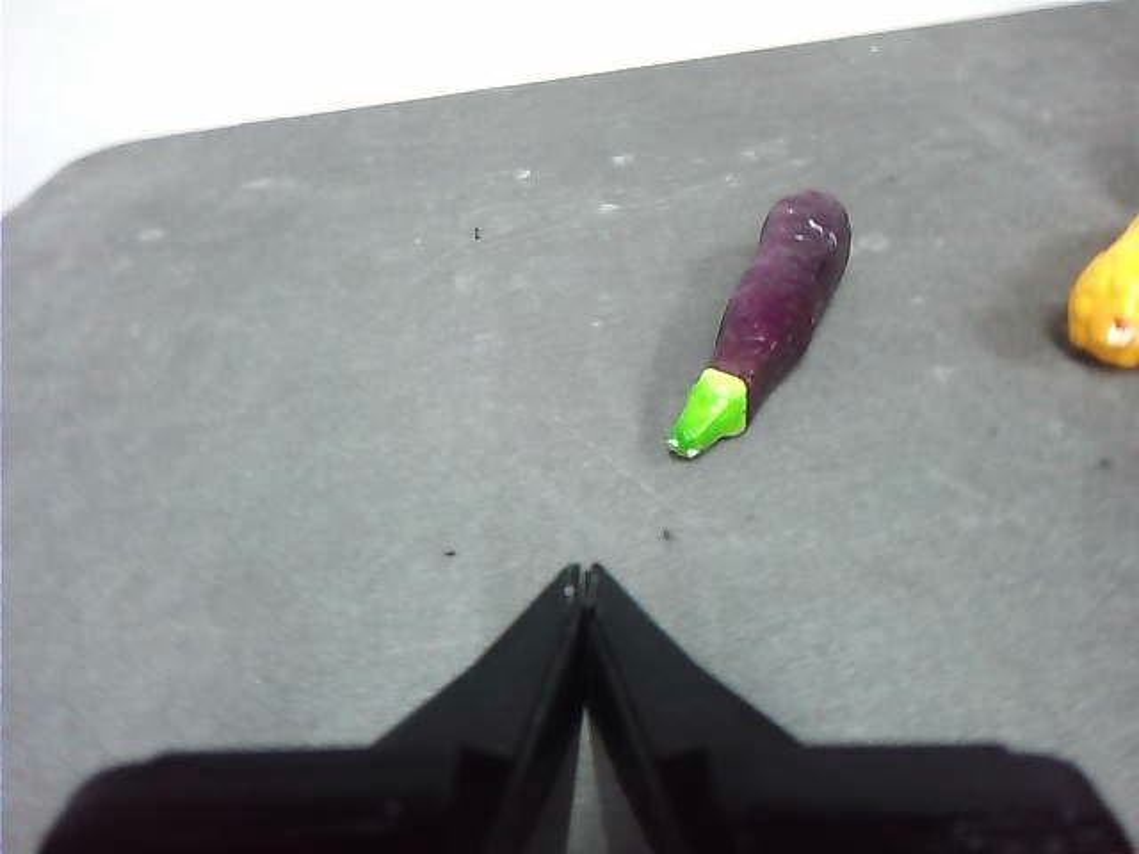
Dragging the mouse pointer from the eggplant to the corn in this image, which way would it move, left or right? Right
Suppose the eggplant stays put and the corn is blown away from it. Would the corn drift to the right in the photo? Yes
